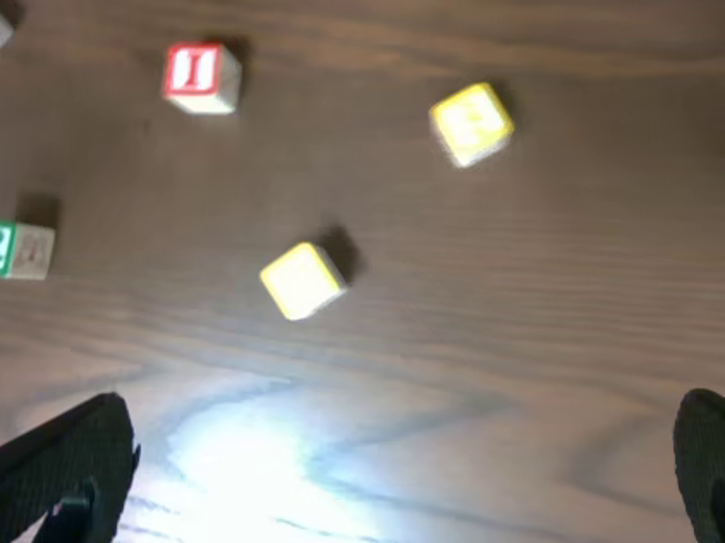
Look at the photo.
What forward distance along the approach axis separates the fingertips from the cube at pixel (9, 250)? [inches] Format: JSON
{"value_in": 7.9}
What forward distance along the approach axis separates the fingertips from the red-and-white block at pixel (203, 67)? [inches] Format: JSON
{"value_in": 9.6}
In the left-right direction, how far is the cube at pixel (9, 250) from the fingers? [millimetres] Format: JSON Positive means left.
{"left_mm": 215}
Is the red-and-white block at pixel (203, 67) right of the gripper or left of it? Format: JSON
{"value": "left"}
